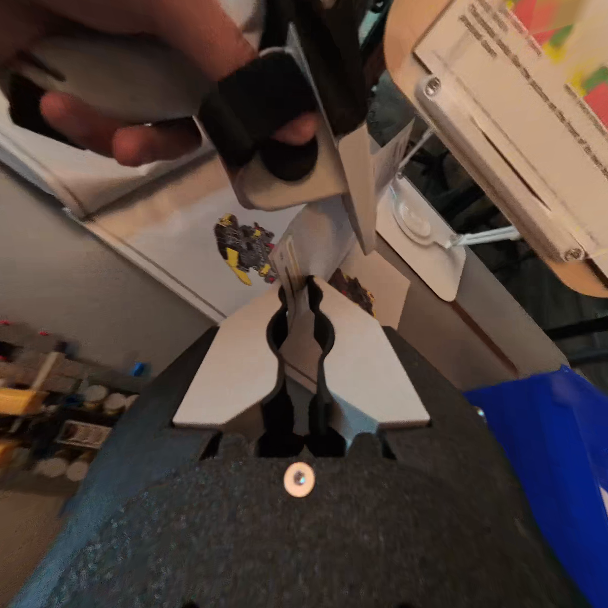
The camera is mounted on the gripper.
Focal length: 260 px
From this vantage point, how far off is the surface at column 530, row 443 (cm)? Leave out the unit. 20.6
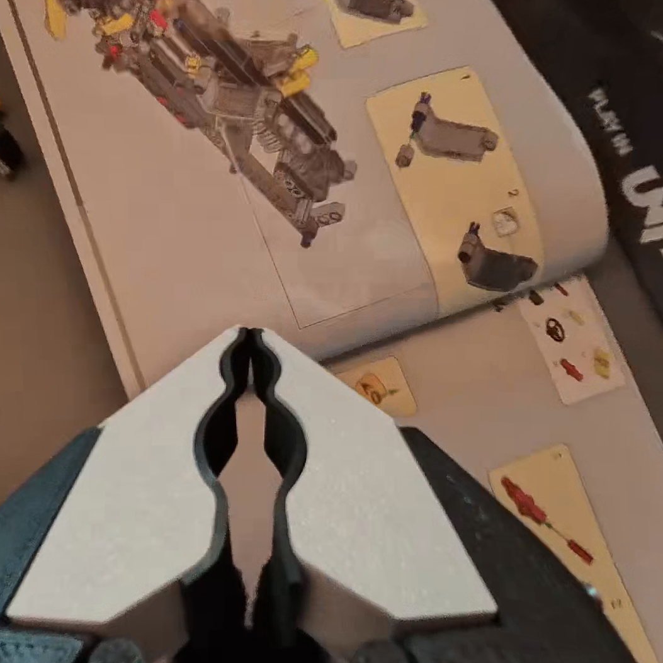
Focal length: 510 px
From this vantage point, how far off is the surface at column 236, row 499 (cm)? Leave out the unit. 17.7
